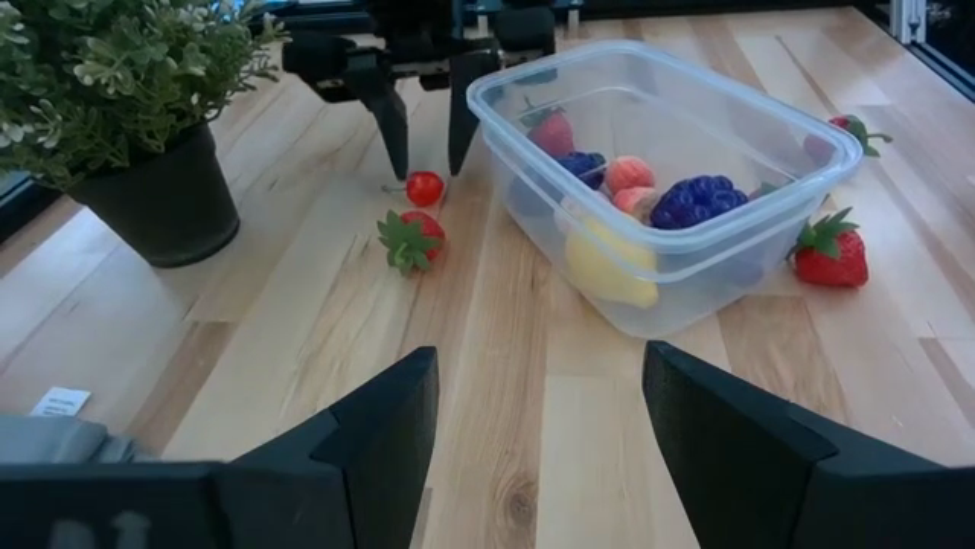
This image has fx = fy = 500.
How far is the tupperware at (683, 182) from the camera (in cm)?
28.2
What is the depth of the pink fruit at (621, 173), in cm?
30.0
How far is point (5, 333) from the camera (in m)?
0.294
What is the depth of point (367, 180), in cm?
37.9
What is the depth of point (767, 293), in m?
0.265
